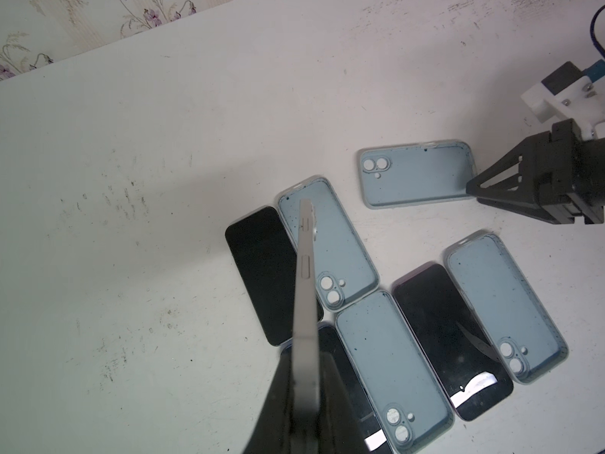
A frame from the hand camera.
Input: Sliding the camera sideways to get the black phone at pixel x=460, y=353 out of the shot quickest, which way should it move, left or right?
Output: left
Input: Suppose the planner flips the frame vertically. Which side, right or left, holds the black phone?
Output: right
